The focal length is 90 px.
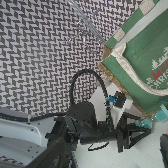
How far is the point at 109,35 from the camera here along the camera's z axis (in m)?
0.715

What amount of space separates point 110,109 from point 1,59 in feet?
2.233

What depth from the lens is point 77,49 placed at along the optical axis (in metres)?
0.784

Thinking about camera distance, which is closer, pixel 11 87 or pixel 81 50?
pixel 11 87

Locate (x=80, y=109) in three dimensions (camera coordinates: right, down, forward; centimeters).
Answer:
(-0.7, 5.9, 23.6)

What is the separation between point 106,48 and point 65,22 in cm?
54.9

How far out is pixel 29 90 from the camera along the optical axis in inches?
27.12

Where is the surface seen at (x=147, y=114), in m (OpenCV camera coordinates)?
(0.216, 0.097, 0.280)

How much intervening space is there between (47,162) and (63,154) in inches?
1.01

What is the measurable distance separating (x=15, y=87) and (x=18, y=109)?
4.89 inches

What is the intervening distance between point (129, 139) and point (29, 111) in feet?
2.162

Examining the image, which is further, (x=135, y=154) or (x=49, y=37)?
(x=49, y=37)

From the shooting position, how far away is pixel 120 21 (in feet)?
1.844

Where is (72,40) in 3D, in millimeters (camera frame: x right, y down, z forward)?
(-74, -311, 767)

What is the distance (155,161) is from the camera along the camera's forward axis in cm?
19.8

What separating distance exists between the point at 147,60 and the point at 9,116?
334 mm

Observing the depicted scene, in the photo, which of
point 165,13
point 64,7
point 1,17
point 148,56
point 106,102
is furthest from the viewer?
point 64,7

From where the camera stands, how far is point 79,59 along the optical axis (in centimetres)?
79.1

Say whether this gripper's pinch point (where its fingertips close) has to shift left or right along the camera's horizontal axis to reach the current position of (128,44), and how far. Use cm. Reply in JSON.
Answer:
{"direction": "right", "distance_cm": 5.5}

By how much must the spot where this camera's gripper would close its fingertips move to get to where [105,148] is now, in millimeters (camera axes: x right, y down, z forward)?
(58, 181, 261)

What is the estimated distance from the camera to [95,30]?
780 millimetres

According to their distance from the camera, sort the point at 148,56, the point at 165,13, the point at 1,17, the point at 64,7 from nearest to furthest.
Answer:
the point at 165,13
the point at 148,56
the point at 1,17
the point at 64,7

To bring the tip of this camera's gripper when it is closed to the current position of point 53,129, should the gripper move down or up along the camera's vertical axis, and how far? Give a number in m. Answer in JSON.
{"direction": "down", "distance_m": 0.057}

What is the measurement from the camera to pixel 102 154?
34.4 cm

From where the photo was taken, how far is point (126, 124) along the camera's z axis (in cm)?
24.1

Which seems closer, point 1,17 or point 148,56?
point 148,56

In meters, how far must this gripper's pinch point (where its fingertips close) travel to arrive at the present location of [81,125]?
0.141
